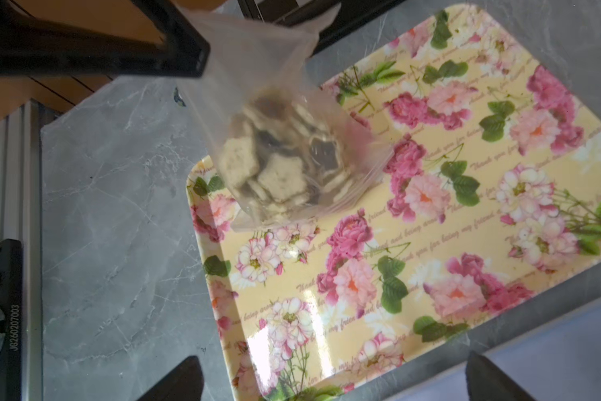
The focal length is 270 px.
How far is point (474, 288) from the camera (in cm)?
17.8
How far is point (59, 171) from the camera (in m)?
0.329
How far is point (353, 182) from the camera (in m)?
0.201
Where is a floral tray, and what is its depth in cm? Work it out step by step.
Position in the image: (458, 231)
Edge pixels: (211, 301), (582, 103)
Size in pixels = sqrt((582 - 211)^2 + (301 - 103)^2) = 421 px
Real size: about 29.6 cm
Depth = focal length * real size / size in pixels = 270 * 29.6 / 421 = 19.0 cm
